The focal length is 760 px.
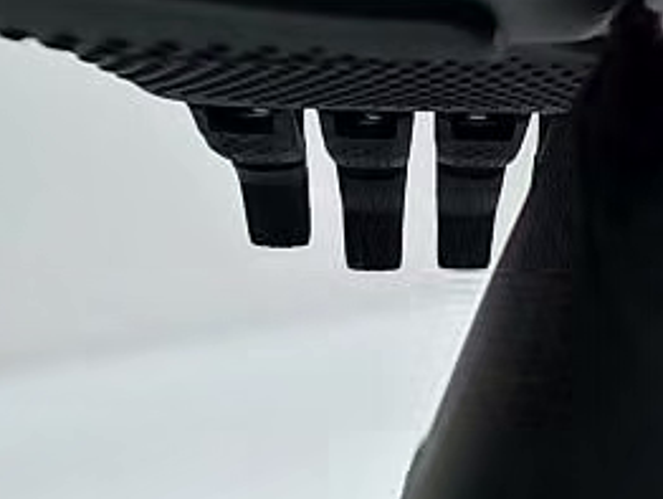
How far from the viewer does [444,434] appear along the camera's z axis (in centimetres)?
7.0

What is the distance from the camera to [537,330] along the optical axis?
0.059 metres

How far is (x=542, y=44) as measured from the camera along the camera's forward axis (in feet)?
0.203

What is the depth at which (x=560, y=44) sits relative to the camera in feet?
0.200

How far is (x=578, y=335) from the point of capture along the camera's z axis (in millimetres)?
57

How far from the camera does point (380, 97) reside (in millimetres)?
88

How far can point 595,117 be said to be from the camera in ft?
0.185

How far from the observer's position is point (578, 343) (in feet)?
0.187

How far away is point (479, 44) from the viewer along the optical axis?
0.208 ft
